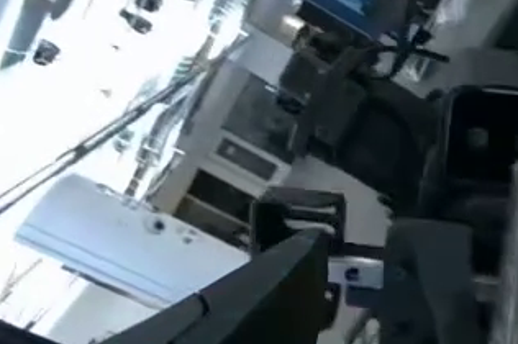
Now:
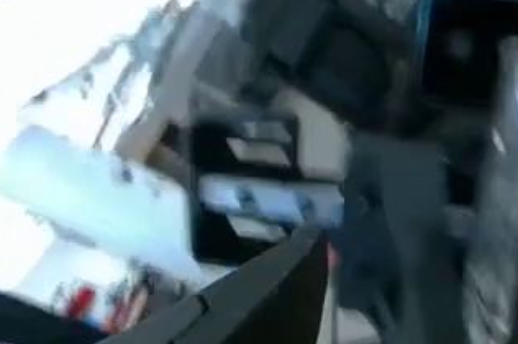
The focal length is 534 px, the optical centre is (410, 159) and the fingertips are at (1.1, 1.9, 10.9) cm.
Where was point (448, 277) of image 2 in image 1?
[476, 337]
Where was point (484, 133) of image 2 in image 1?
[504, 211]
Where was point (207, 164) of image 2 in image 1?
[266, 240]
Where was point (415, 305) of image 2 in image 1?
out of view
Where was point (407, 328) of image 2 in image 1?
out of view
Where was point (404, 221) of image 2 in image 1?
[437, 288]
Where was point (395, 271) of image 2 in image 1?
[431, 330]
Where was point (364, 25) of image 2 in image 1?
[397, 109]
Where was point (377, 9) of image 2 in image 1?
[408, 92]
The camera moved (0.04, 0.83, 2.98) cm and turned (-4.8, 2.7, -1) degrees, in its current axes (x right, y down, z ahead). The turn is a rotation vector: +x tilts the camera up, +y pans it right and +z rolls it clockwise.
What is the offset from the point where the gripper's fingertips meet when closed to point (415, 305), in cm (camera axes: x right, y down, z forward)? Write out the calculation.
In image 1: out of view, so can't triangulate
Estimated depth ~ 11.7 cm
Right of the camera = (x - centre x) * depth / focal length = (415 - 410) * 11.7 / 534 = 0.1 cm
Down from the camera = (y - centre y) * depth / focal length = (305 - 159) * 11.7 / 534 = 3.2 cm
From the fingertips = (right, down, depth) - fingertips = (0.1, 3.2, 11.7) - (1.1, 1.9, 10.9) = (-1.0, 1.3, 0.8) cm
Between the fingers? maybe
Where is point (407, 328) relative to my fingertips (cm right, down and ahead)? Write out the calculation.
In image 1: out of view, so can't triangulate
Estimated depth ~ 11.7 cm
Right of the camera = (x - centre x) * depth / focal length = (407 - 410) * 11.7 / 534 = -0.1 cm
Down from the camera = (y - centre y) * depth / focal length = (328 - 159) * 11.7 / 534 = 3.7 cm
From the fingertips = (right, down, depth) - fingertips = (-0.1, 3.7, 11.7) - (1.1, 1.9, 10.9) = (-1.2, 1.8, 0.8) cm
Between the fingers? no
